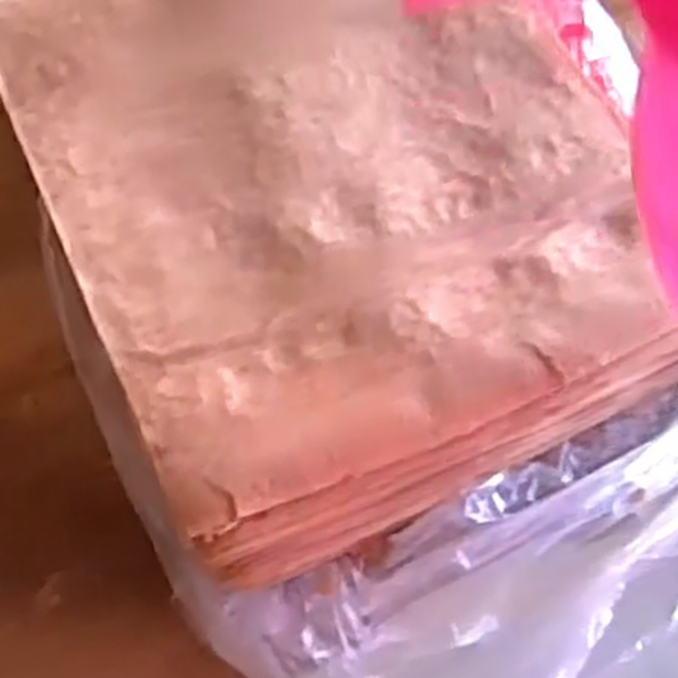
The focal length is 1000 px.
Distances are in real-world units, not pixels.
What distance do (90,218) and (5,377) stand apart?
0.102m

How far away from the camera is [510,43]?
61.2 cm

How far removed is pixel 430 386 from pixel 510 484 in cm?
8.7

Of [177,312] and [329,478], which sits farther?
[177,312]

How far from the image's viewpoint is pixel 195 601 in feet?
1.616

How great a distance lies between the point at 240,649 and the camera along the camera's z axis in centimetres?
48.5

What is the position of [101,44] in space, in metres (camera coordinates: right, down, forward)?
(-0.145, -0.179, 0.606)

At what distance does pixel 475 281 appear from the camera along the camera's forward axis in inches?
20.28

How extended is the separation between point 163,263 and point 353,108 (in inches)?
5.84

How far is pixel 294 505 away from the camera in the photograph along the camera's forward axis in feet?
1.475

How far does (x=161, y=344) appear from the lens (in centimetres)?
49.3

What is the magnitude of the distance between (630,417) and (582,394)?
0.168 feet

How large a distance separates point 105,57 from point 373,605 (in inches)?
14.09

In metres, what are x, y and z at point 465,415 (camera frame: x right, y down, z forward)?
(0.060, 0.037, 0.477)

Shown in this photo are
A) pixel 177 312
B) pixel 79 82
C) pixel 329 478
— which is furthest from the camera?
pixel 79 82

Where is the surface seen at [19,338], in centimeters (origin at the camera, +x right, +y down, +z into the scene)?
(-18.2, 0.0, 56.0)

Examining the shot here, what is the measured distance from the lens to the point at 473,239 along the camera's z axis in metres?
0.532

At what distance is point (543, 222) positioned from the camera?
539 millimetres

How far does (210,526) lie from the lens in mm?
436

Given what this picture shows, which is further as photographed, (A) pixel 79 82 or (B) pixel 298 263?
(A) pixel 79 82

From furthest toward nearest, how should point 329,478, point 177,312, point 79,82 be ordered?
1. point 79,82
2. point 177,312
3. point 329,478

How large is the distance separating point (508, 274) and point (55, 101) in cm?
27.9
